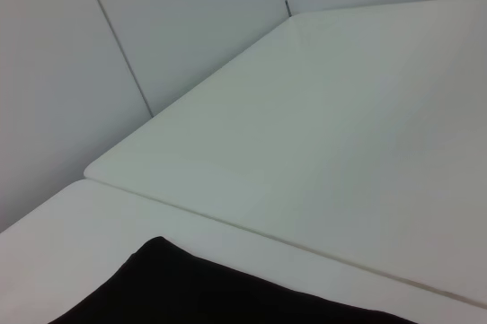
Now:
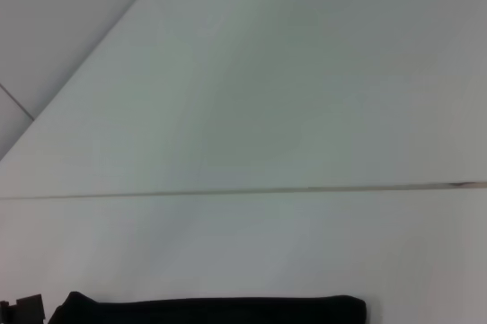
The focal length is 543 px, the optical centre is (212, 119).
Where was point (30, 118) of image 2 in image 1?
[150, 114]
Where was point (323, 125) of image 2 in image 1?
[471, 227]
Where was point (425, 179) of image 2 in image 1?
out of view
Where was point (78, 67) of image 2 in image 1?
[205, 77]
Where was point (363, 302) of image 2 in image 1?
out of view
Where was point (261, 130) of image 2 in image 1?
[395, 208]
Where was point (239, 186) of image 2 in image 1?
[360, 261]
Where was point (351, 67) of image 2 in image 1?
out of view
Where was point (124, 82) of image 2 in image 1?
[250, 106]
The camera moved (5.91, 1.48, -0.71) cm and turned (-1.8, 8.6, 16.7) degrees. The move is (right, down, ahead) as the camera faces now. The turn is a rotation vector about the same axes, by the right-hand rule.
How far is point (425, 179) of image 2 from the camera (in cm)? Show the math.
In image 1: out of view, so can't triangulate
Depth by eye: about 39.0 cm
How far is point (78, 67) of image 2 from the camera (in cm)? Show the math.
In image 1: (205, 77)
Lens distortion: small
With the camera's turn undone = (205, 77) rotated by (1.8, -8.6, -16.7) degrees = (109, 75)
Parallax in x = 109 - 78 = 31 px
Pixels from centre = 109 - 212 = -103 px
Depth = (focal length * move right - pixels from centre * move ahead) / parallax = (543 * 5.91 - (-103) * (-0.71)) / 31 = (3209.13 - 73.13) / 31 = 3136 / 31 = 101.2 cm
